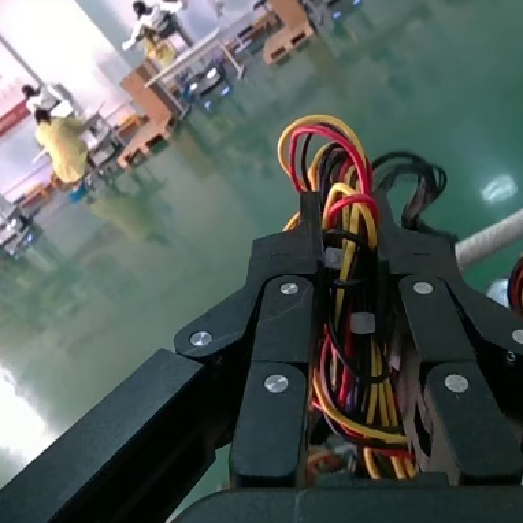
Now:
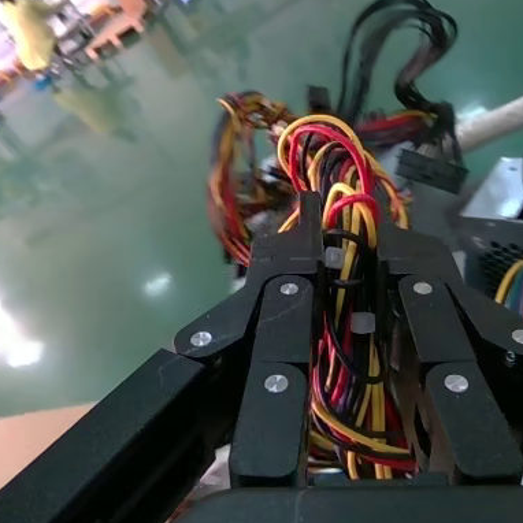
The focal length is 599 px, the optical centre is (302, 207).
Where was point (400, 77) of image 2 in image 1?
[406, 212]
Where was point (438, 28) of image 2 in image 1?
[430, 178]
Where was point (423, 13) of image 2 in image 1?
[416, 165]
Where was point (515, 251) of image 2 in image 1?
hidden
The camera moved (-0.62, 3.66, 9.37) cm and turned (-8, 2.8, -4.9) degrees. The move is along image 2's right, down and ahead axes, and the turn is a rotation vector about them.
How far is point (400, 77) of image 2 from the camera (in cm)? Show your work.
Match in image 1: (406, 212)
Lens distortion: small
Without the rotation = (406, 212) rotated by (8, -2.8, 4.9) degrees = (380, 136)
Shift in y = 136 - 77 = 59 px
Pixels from centre = 136 - 207 = -71 px
Depth = (focal length · move down - pixels from centre · move ahead) / shift = (599 · 3.66 - (-71) · 9.37) / 59 = (2192.34 - (-665.27)) / 59 = 2857.61 / 59 = 48.4 cm
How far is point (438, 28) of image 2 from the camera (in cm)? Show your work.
Match in image 1: (430, 178)
Lens distortion: small
Without the rotation = (430, 178) rotated by (8, -2.8, 4.9) degrees = (407, 104)
Shift in y = 104 - 28 = 76 px
Pixels from centre = 104 - 207 = -103 px
Depth = (focal length · move down - pixels from centre · move ahead) / shift = (599 · 3.66 - (-103) · 9.37) / 76 = (2192.34 - (-965.11)) / 76 = 3157.45 / 76 = 41.5 cm
